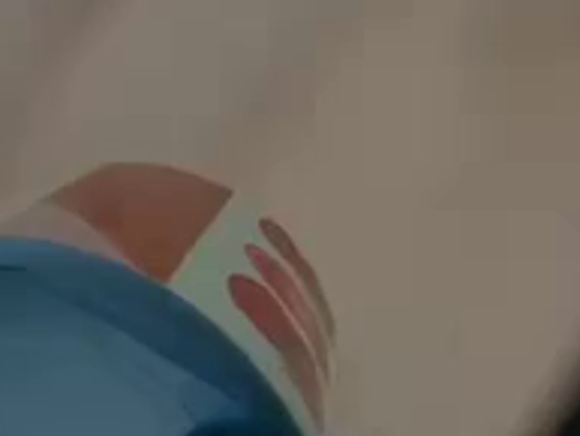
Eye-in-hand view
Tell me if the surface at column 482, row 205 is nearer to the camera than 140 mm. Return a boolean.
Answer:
false
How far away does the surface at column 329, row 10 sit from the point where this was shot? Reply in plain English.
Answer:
Its depth is about 308 mm.
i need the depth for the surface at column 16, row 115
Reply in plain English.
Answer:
About 281 mm from the camera.
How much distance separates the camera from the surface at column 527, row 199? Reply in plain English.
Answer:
Estimated at 336 mm.
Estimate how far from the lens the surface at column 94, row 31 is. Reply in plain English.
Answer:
Maybe 286 mm.
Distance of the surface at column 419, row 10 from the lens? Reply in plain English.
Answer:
Somewhere near 318 mm.
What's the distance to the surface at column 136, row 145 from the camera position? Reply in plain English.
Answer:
Approximately 292 mm.
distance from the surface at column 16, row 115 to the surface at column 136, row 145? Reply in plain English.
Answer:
About 36 mm, straight-line.
